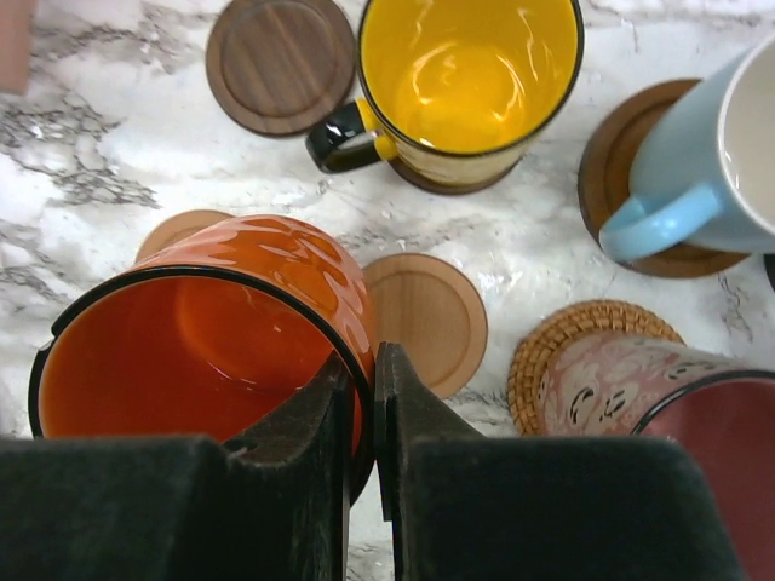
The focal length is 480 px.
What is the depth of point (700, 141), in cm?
17.3
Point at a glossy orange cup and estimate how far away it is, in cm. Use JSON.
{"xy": [195, 341], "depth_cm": 18.1}
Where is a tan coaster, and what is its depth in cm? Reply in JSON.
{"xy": [429, 308], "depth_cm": 27.7}
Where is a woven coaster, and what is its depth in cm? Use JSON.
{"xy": [579, 320], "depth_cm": 27.2}
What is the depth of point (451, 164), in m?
0.197
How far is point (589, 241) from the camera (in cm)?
27.5
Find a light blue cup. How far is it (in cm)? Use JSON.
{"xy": [704, 166], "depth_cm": 17.1}
